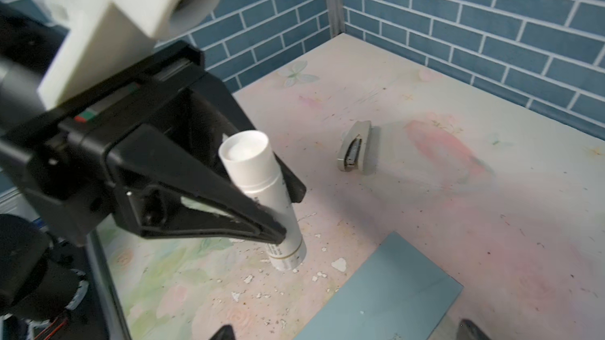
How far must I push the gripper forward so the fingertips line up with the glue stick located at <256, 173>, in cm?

4.4cm

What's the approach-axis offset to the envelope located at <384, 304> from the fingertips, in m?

0.177m

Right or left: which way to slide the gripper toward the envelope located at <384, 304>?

Right

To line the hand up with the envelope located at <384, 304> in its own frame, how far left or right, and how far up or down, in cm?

Right by 5.6cm, down by 19.5cm

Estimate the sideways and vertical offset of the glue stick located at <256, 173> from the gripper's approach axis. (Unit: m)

Left by 0.035m, up by 0.037m

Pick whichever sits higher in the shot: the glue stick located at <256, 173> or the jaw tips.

The glue stick located at <256, 173>

